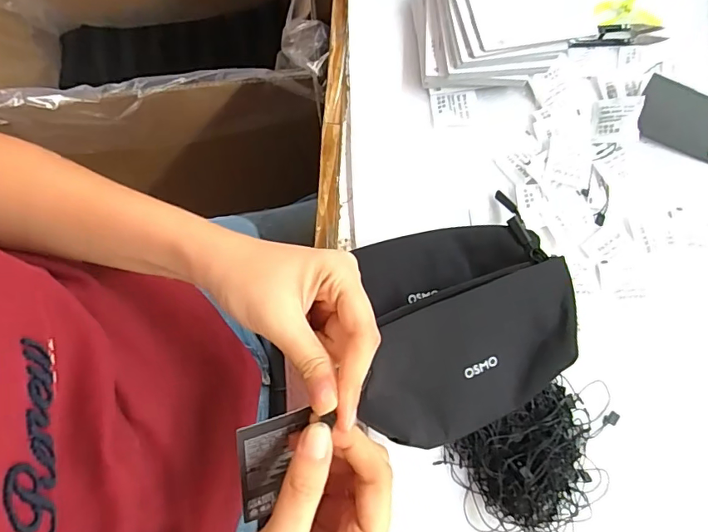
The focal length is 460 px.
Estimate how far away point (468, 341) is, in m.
0.306
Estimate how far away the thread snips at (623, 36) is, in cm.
44.7
